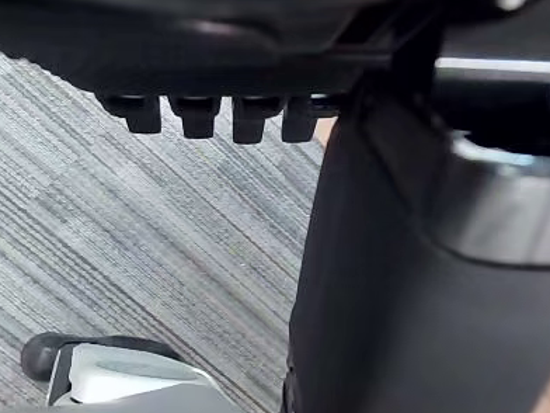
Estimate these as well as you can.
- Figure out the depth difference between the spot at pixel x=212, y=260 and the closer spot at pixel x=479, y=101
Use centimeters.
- about 55.6 cm
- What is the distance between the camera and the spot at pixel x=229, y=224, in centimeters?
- about 62.9 cm
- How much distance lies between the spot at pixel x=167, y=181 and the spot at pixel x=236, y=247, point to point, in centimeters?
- about 14.2 cm
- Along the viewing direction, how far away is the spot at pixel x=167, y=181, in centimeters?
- about 59.5 cm
